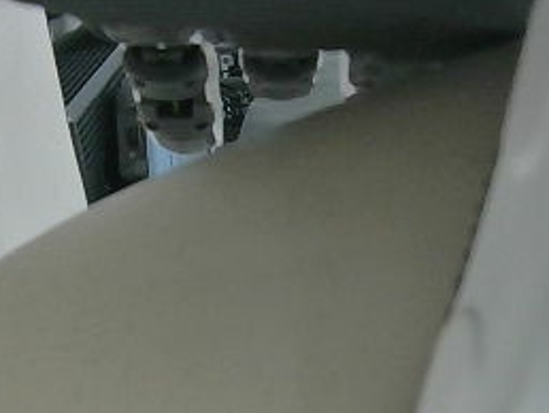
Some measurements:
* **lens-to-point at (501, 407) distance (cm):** 9
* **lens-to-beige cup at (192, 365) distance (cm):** 12
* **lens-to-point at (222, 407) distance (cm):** 11
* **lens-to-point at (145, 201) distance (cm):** 13
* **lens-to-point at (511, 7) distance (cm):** 10
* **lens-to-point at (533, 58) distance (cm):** 8
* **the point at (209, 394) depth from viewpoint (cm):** 12
